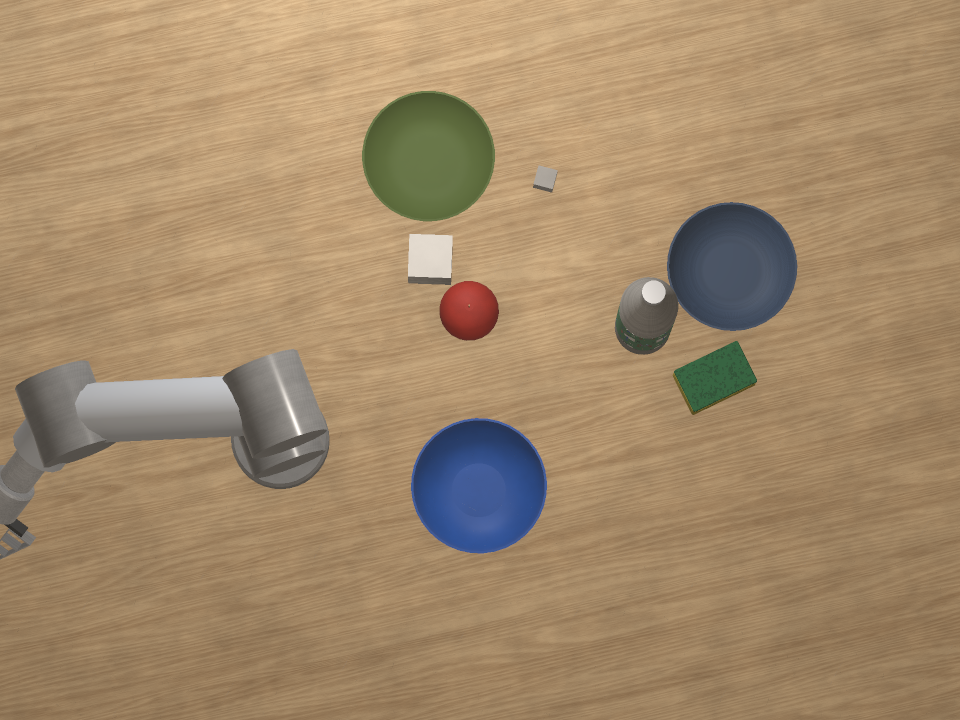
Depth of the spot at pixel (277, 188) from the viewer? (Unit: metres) 5.29 meters
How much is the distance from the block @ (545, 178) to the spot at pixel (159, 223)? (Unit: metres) 0.53 meters
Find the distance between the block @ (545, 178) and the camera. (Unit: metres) 5.27 meters
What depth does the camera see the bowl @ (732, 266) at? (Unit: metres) 5.27 meters
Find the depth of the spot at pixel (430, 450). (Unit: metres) 5.20 meters
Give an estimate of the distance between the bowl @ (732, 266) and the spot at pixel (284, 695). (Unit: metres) 0.84 meters
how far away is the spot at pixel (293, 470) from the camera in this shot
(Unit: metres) 5.20 meters
